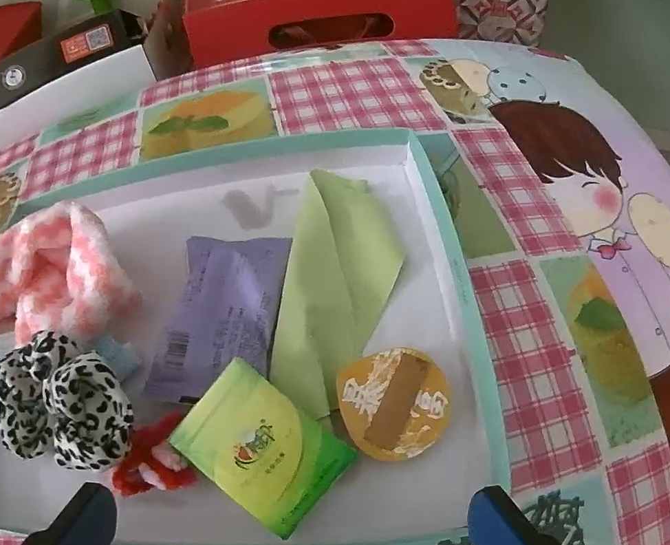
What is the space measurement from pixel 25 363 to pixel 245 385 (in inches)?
4.30

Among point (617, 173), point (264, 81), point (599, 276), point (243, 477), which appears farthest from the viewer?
point (264, 81)

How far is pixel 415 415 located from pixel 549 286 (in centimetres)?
12.1

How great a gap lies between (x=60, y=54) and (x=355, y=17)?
1.130 ft

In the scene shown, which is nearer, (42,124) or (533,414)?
(533,414)

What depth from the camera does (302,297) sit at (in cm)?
20.5

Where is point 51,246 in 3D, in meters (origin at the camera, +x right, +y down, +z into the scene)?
(-0.162, -0.023, 0.207)

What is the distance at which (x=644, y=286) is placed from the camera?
0.218 metres

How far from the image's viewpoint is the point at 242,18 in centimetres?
42.7

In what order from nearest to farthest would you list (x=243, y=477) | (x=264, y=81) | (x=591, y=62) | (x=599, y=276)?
(x=243, y=477) < (x=599, y=276) < (x=264, y=81) < (x=591, y=62)

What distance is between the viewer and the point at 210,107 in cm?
34.2

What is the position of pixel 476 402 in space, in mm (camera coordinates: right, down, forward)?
(66, 57, 181)

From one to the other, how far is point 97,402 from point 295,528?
98 millimetres

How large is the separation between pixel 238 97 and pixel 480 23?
16.76 inches

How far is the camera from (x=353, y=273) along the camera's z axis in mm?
225

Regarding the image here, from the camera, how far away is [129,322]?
222 mm

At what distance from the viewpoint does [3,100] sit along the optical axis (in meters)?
0.362

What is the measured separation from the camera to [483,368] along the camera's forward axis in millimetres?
175

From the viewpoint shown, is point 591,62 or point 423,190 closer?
point 423,190

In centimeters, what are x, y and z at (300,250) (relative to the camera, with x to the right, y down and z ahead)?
(-1.8, -1.2, 22.3)

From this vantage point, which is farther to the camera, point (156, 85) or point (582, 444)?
point (156, 85)

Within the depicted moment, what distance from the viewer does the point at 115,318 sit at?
0.195 meters

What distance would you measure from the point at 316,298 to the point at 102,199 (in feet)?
0.603
